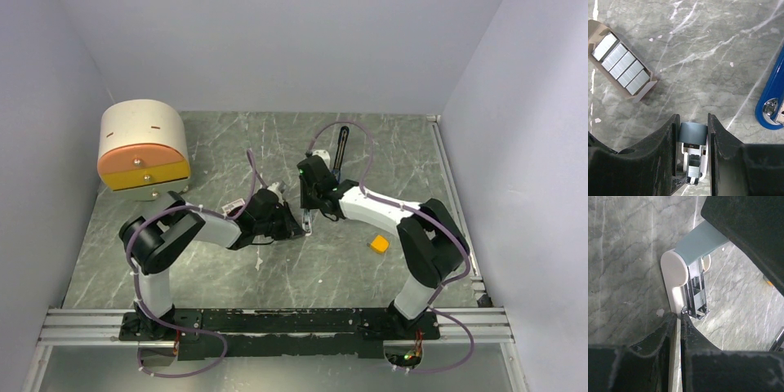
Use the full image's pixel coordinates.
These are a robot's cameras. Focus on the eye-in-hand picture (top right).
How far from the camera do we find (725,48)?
7.29 inches

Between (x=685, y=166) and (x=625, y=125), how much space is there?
89 millimetres

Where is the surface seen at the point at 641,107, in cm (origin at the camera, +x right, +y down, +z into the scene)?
(-5.3, 1.1, 21.7)

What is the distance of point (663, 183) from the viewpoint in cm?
7.9

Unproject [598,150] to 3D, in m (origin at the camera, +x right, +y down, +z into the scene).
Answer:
(-0.018, 0.011, 0.038)

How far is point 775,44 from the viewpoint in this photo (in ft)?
0.570

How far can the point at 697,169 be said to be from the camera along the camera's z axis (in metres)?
0.179

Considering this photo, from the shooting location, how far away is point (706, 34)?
18.7 cm

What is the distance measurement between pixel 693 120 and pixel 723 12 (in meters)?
0.121

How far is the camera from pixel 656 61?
204 mm

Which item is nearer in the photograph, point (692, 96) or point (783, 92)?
point (783, 92)

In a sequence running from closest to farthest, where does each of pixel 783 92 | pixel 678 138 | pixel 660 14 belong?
pixel 678 138 < pixel 783 92 < pixel 660 14

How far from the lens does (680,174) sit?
7.94 inches

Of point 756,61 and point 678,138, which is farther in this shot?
point 756,61

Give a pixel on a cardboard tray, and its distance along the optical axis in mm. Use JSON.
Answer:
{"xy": [647, 88], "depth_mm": 199}

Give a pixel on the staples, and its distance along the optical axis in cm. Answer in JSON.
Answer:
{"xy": [621, 63], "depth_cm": 20.7}

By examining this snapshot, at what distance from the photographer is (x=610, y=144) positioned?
234 mm

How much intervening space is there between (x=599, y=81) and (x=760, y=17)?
197 mm

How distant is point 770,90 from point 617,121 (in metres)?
0.183
